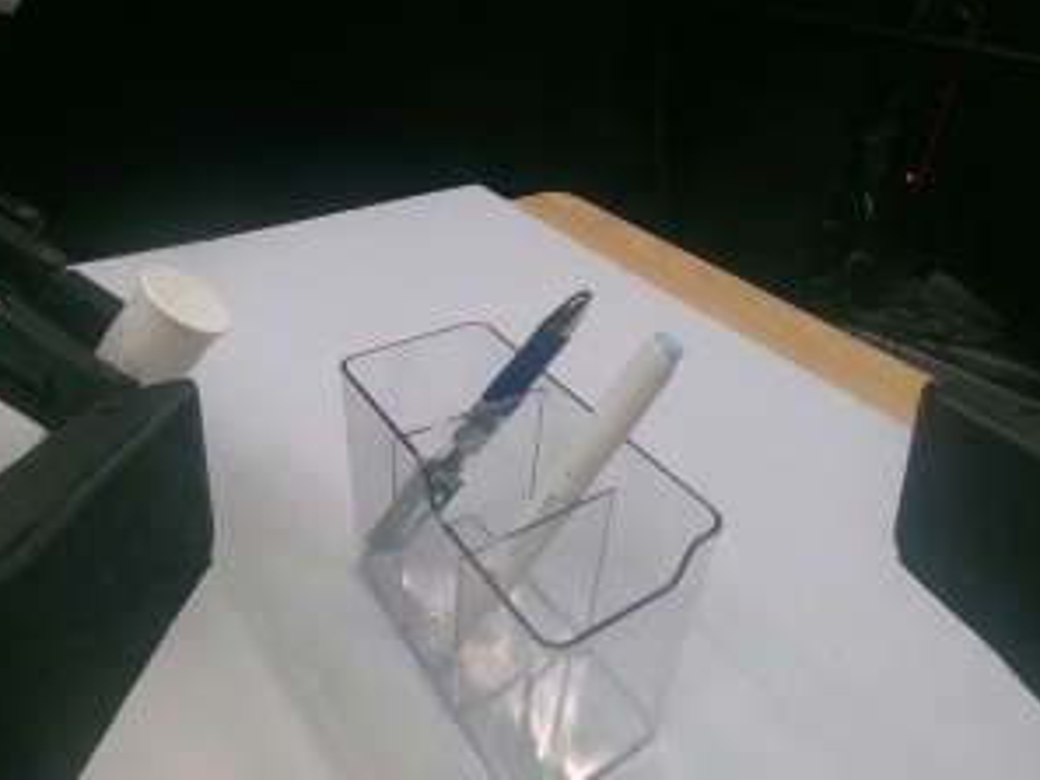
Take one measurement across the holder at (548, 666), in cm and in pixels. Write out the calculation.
Physical size ~ 15.7 cm
Edges: (407, 341), (658, 729)
Size in the image = sqrt((658 - 407)**2 + (729 - 341)**2) = 462 px
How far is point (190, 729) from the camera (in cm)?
25.5
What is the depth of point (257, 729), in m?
0.256
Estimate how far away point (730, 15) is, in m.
1.278
